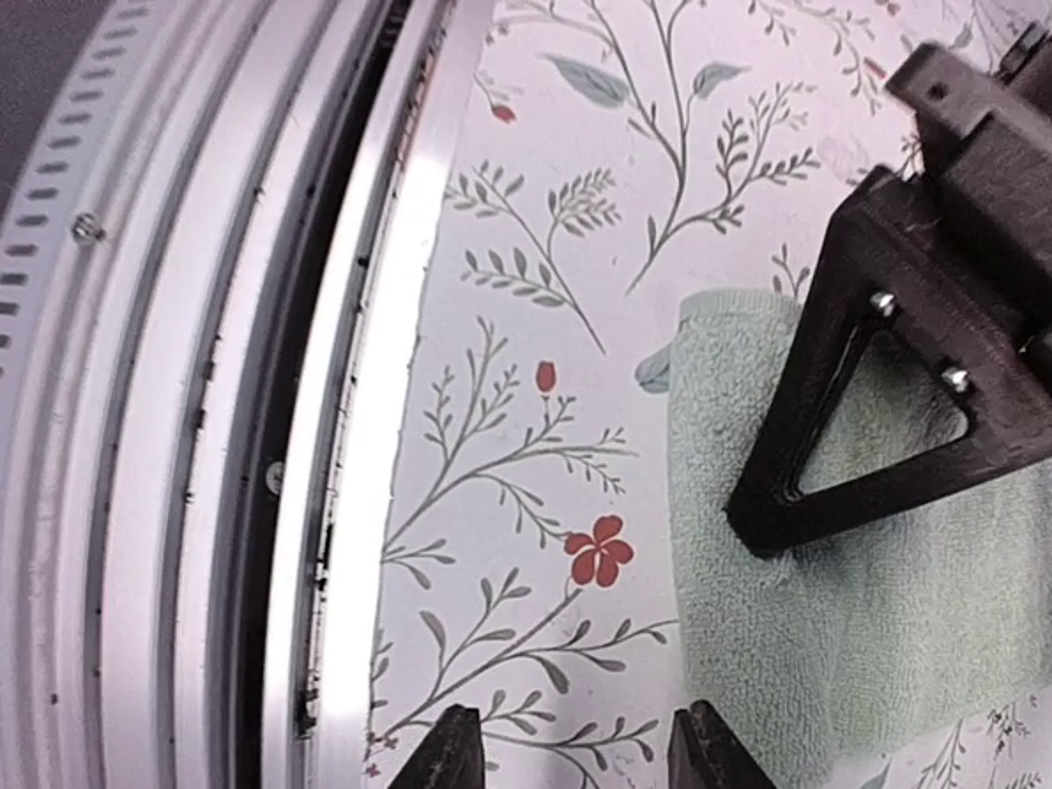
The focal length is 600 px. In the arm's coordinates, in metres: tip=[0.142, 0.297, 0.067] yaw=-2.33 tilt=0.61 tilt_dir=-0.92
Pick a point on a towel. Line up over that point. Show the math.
Towel: at (835, 650)
Where the gripper would land: (550, 655)
Gap right in the image ≈ 0.082 m
Gap up in the image ≈ -0.005 m
Image right, in the arm's axes = (cos(yaw), sin(yaw)) = (cos(-2.33), sin(-2.33)) = (-0.688, -0.725)
Image up, in the arm's axes = (-sin(yaw), cos(yaw)) = (0.725, -0.688)
Move = gap right · image right + gap up · image up = 0.082 · (-0.688, -0.725) + (-0.005) · (0.725, -0.688) = (-0.060, -0.056) m
New position = tip + move = (0.142, 0.297) + (-0.060, -0.056) = (0.082, 0.241) m
Distance to move = √((-0.060)² + (-0.056)²) = 0.082 m
Already lined up (within 0.02 m)? 0.082 ≥ 0.02, so no
